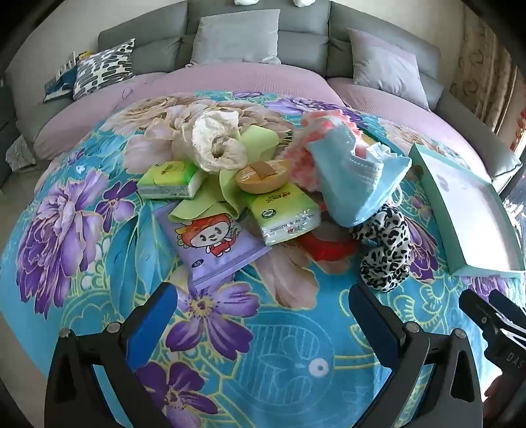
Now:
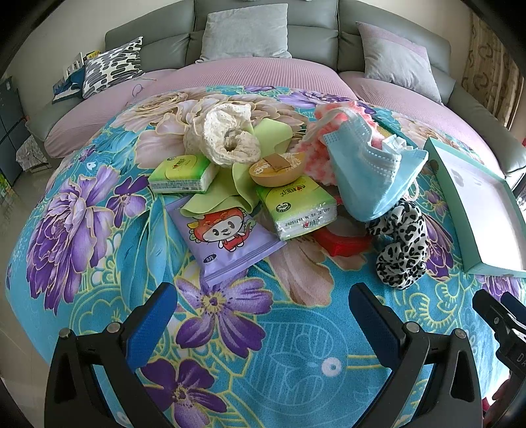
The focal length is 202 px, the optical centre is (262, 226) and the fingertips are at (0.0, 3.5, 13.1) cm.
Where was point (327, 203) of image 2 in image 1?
[311, 209]
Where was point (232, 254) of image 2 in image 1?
[219, 259]
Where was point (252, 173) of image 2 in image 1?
[239, 180]
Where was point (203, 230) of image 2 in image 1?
[190, 235]
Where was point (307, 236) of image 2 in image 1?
[292, 242]
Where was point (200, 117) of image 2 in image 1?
[189, 123]
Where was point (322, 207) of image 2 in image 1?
[306, 213]
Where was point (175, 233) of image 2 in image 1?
[164, 239]
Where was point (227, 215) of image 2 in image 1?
[213, 221]
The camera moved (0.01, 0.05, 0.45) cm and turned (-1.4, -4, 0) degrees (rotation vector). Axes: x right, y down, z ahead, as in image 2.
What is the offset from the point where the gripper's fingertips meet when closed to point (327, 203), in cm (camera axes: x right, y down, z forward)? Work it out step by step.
Match in image 1: (311, 209)
Lens distortion: small
Corrected for the turn = (311, 209) rotated by (1.4, 4, 0) degrees = (326, 204)
Disparity in x = 326 − 327 = -1 px, too small to triangulate
Depth by eye ≈ 13.9 cm
Right of the camera ≈ 4.7 cm
Down from the camera ≈ -1.7 cm
Offset = (right, down, depth) − fingertips = (4.7, -1.7, 13.9) − (0.0, 3.5, 13.1) = (4.7, -5.2, 0.8) cm
Between the fingers? no
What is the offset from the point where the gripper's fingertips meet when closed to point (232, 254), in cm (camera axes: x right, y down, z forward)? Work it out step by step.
Match in image 1: (219, 259)
Lens distortion: small
Corrected for the turn = (219, 259) rotated by (1.4, 4, 0) degrees = (234, 254)
Disparity in x = 234 − 232 = 2 px, too small to triangulate
Depth by eye ≈ 13.6 cm
Right of the camera = (x − centre x) × depth ÷ focal length = (232 − 262) × 13.6 ÷ 202 = -2.0 cm
Down from the camera = (y − centre y) × depth ÷ focal length = (254 − 226) × 13.6 ÷ 202 = 1.9 cm
Offset = (right, down, depth) − fingertips = (-2.0, 1.9, 13.6) − (0.0, 3.5, 13.1) = (-2.0, -1.6, 0.5) cm
Between the fingers? maybe
